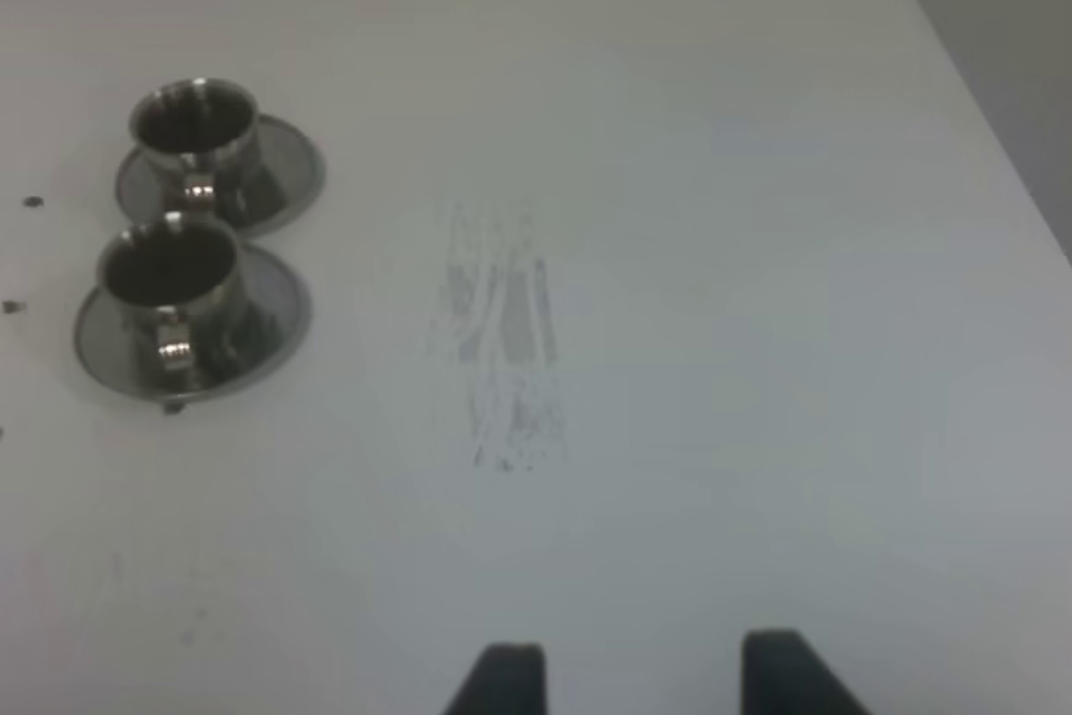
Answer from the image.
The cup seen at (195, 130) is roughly 5.5 cm across.
